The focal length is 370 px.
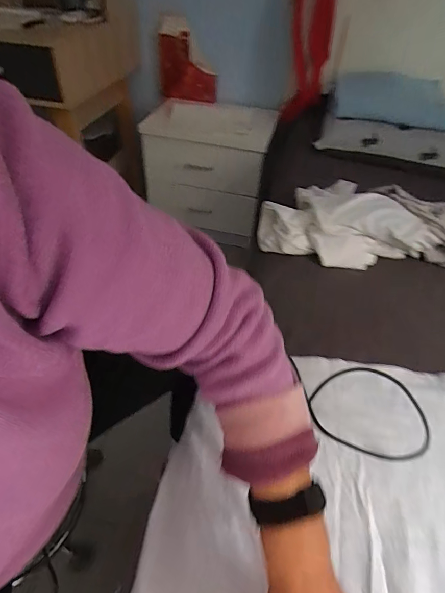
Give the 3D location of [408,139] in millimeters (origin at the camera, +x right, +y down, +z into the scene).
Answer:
(521, -442, 1033)

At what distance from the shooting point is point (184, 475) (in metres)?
0.468

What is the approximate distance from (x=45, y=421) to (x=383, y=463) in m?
0.413

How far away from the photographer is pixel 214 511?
43.2 cm

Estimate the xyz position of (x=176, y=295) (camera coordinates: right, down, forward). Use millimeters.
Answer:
(-31, -1, 254)

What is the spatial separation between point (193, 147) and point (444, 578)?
4.320 feet

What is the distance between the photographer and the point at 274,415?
294mm

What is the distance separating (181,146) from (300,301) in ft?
2.861

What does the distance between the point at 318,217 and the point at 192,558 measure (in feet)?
2.076

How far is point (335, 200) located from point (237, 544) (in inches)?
26.07

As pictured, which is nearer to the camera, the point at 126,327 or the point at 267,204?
the point at 126,327

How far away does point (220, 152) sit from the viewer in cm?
132.3

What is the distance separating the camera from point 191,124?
4.563ft

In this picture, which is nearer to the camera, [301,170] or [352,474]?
[352,474]

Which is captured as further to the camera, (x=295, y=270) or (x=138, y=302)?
(x=295, y=270)

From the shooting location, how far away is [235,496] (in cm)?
43.6

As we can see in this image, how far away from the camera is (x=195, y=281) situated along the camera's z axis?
26.3 cm

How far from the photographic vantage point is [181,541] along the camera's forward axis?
1.370 feet

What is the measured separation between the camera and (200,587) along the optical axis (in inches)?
14.99

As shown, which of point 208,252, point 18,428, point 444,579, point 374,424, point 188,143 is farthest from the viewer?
point 188,143

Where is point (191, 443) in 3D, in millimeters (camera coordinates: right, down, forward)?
(-43, 200, 500)

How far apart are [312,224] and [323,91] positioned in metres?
0.978

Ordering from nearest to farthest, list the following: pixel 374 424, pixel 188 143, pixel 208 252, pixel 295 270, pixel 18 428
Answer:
pixel 18 428 < pixel 208 252 < pixel 374 424 < pixel 295 270 < pixel 188 143
